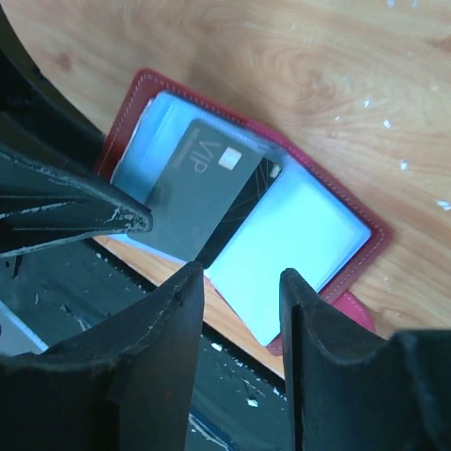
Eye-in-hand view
Prompt: is it lined up with the dark card at (217,178) within 1 cm or not
Write 1 for yes and 0 for no.
Response: 0

Prompt: Looking at this frame, should the TCP go left to align with the card holder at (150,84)? Write 1 for yes and 0 for no.
Response: 1

Prompt: How far forward is the card holder, measured from the fingertips along where the gripper points? Answer in a sentence.
Response: Projected onto the approach axis, the distance from the fingertips to the card holder comes to 7.8 cm.

Prompt: How far ahead of your fingertips is the dark card at (217,178), counting only the way the gripper faces? Answer in a sentence.
Response: Along the gripper's pointing direction, the dark card at (217,178) lies ahead of the fingertips by 6.5 cm.

